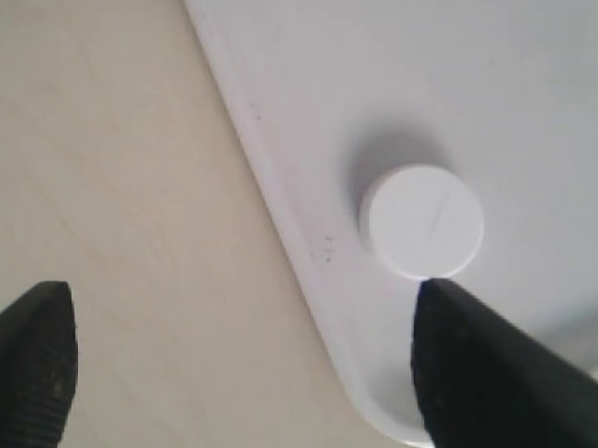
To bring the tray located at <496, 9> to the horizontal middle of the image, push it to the left.
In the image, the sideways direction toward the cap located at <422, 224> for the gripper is right.
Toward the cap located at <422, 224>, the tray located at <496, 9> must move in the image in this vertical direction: down.
